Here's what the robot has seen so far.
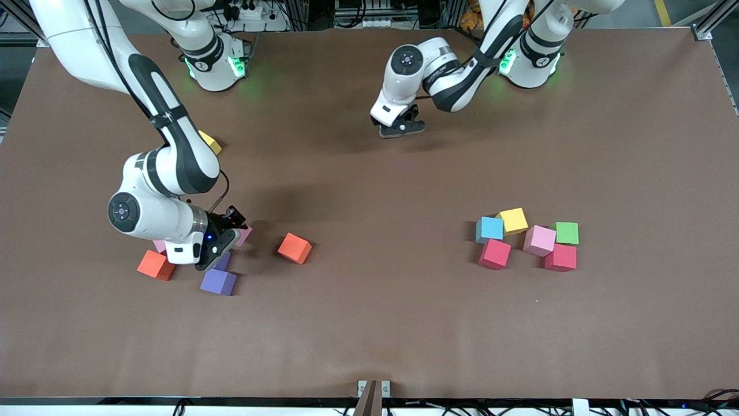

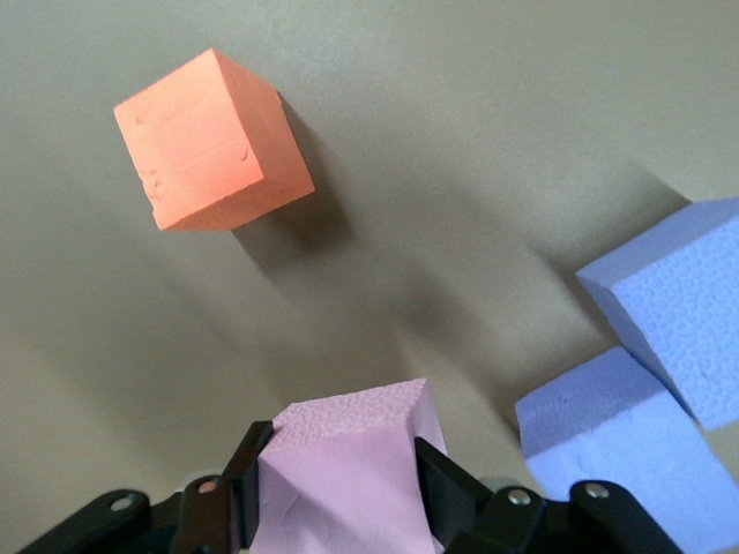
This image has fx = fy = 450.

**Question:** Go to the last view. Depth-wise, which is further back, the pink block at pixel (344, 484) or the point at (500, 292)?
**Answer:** the point at (500, 292)

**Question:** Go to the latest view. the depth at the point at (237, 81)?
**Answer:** around 20.4 cm

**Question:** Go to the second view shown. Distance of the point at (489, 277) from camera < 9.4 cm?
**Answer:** no

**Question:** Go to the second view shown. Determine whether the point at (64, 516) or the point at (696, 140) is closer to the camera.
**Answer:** the point at (696, 140)

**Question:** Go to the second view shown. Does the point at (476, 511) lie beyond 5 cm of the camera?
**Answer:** yes

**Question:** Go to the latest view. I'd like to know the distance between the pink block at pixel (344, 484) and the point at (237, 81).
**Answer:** around 17.7 cm

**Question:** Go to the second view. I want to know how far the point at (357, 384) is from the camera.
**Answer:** around 24.9 cm

